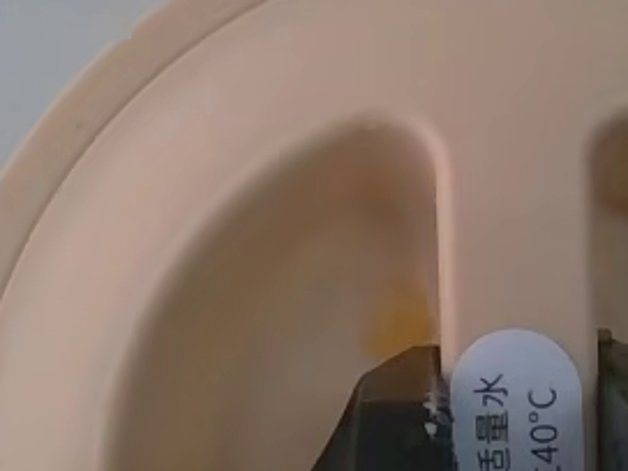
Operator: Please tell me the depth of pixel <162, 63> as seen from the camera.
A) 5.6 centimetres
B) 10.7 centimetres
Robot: B) 10.7 centimetres
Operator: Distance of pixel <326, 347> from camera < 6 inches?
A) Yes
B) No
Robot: A) Yes
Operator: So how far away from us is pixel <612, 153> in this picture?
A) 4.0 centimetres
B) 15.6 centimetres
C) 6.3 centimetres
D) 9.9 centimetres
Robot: D) 9.9 centimetres
